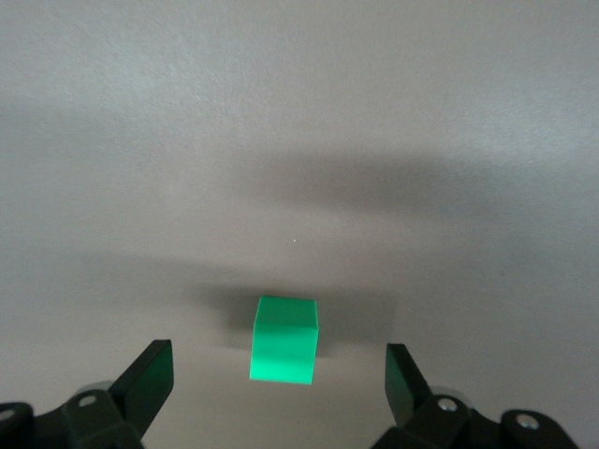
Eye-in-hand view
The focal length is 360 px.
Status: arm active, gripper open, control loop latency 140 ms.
Nearer to camera: the surface at x=289, y=197, or the surface at x=264, y=412?
The surface at x=289, y=197

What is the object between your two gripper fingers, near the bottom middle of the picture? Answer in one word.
Cube

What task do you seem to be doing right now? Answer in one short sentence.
I seem to be reaching down to pick up an object from the flat surface.

Using depth, how far is the green cube at x=284, y=340 from the surface at x=440, y=422? (in centimetres)
9.2cm

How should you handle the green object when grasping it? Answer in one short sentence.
Center it between the fingers and close them gently on two opposite sides.

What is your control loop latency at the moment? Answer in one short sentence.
My control loop latency is 140 ms.

